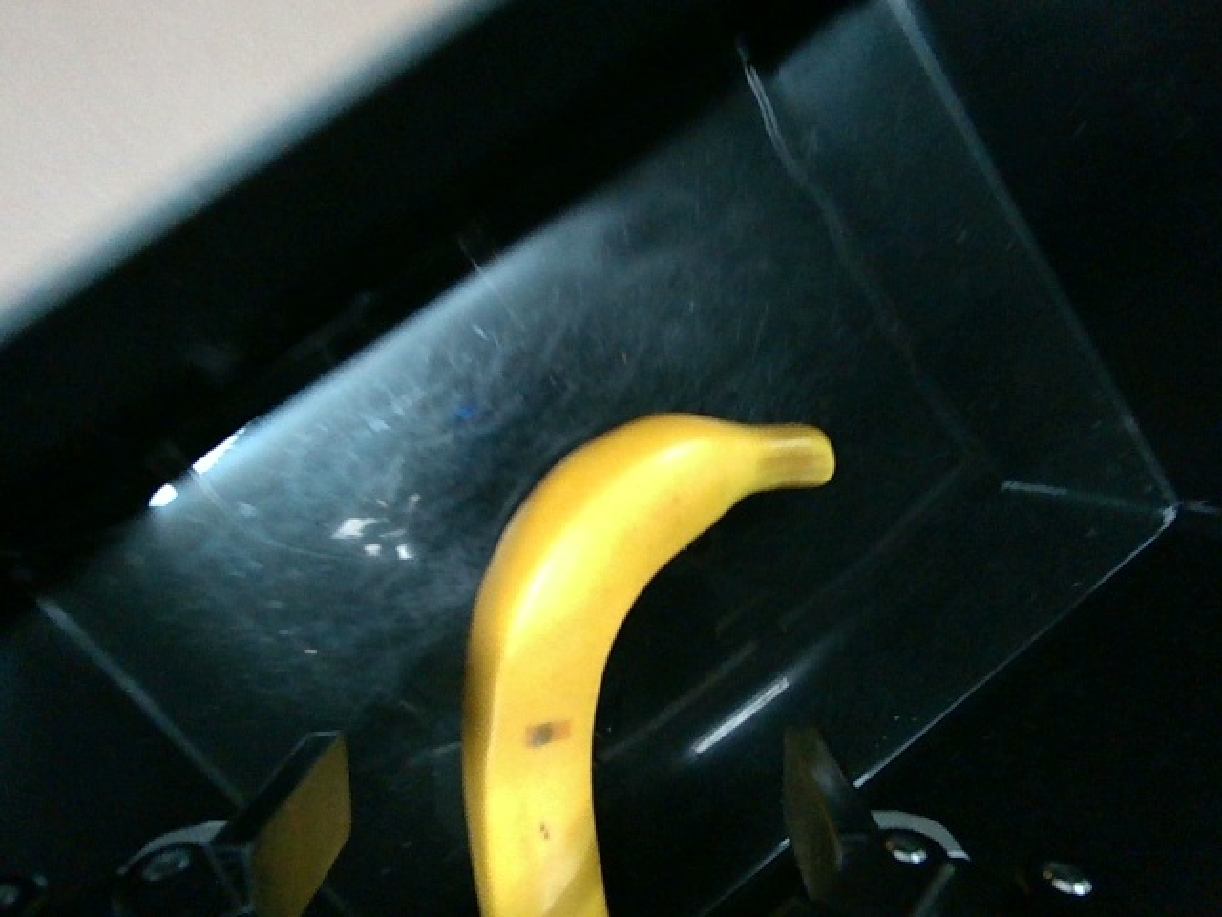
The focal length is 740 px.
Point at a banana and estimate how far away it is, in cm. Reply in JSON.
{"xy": [642, 488], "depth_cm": 19.0}
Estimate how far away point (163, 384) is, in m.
0.17
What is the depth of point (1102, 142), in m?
0.20
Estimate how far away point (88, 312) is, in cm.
11.2
